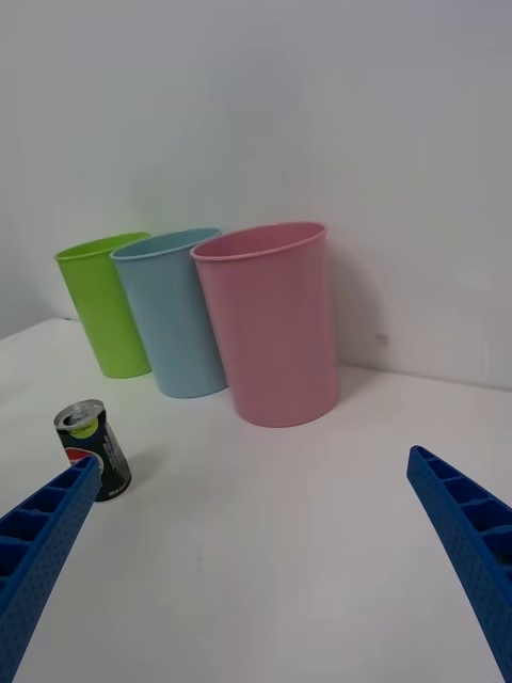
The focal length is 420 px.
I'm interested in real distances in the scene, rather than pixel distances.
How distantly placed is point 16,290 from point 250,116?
0.985 meters

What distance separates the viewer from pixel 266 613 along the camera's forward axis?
318mm

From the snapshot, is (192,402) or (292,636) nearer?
(292,636)

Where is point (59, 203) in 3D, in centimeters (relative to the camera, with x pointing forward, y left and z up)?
(90.0, 41.6, 30.6)

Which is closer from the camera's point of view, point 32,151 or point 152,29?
point 152,29

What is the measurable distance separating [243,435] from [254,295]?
7.26 inches

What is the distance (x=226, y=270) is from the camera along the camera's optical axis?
444 mm

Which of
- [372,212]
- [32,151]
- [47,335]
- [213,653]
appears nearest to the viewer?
[213,653]

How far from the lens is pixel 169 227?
0.735m

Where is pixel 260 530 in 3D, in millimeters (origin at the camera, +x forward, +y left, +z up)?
(389, -8, -173)

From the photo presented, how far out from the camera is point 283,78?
0.502 meters

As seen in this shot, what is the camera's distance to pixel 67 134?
78.5 centimetres

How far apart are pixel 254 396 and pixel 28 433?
1.184 ft

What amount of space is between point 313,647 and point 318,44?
0.574m

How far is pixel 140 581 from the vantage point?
36.3 cm

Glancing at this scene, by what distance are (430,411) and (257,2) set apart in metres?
0.520

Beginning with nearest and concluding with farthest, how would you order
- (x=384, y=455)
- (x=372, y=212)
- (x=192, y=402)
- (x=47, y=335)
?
(x=384, y=455) < (x=372, y=212) < (x=192, y=402) < (x=47, y=335)

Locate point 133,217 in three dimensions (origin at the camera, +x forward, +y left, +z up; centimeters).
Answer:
(77.7, 21.9, 23.7)

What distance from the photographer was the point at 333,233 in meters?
0.556

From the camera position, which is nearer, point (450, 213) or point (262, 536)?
point (262, 536)

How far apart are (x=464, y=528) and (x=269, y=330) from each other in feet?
1.231

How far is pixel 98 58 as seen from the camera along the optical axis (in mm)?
658

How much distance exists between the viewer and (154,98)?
63.0 centimetres
